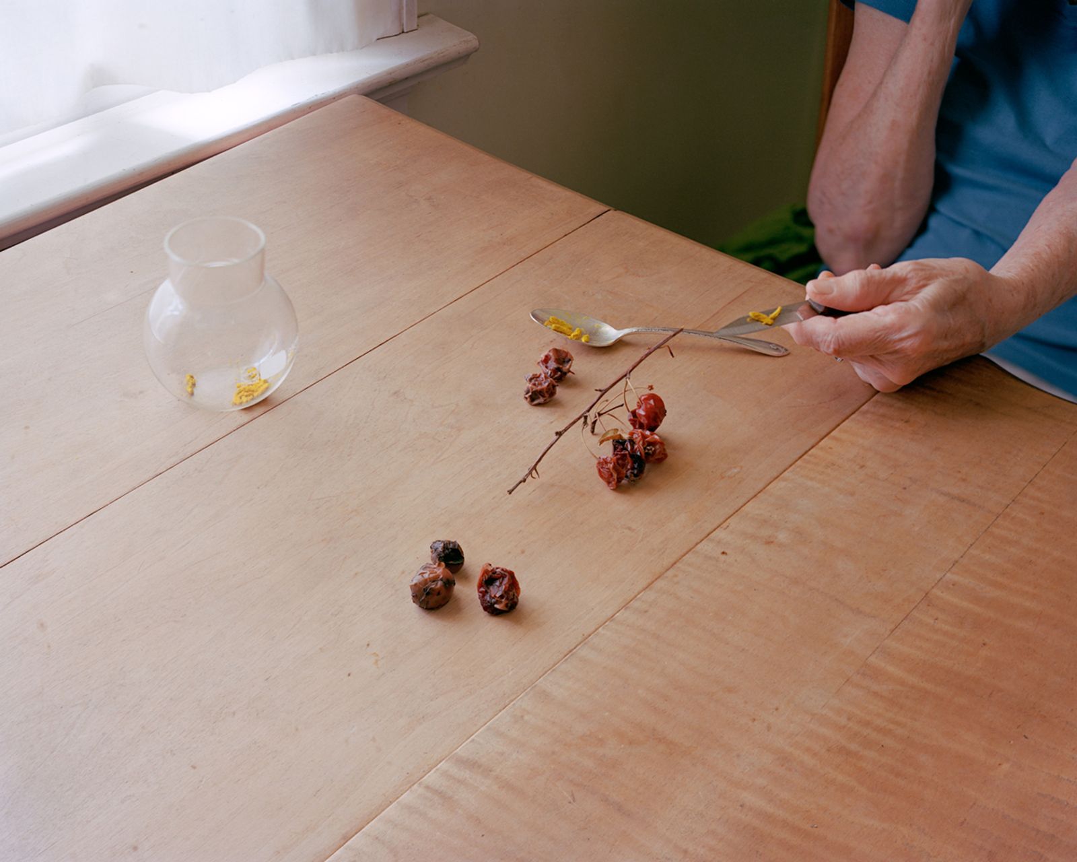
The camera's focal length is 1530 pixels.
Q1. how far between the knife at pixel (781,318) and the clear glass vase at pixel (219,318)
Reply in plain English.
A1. Straight line: 14.4 inches.

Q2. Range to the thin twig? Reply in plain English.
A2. Its depth is about 37.2 inches.

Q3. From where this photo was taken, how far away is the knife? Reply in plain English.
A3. That's 39.8 inches.

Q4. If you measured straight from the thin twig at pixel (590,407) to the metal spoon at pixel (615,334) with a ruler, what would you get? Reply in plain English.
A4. I'd say 3.4 inches.

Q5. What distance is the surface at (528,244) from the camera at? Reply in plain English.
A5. The depth is 43.2 inches.

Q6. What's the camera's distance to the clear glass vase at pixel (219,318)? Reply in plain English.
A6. Maybe 36.2 inches.

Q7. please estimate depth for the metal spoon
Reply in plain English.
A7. I'd estimate 39.9 inches.

